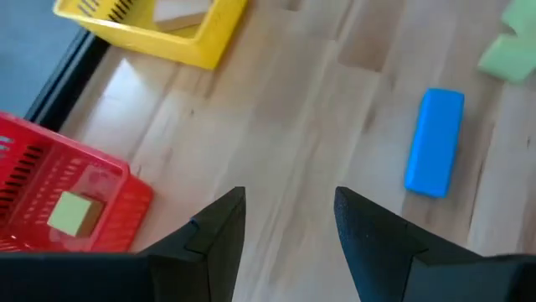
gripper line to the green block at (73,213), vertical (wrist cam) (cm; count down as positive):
+6.7
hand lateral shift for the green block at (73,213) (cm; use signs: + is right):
-17.3
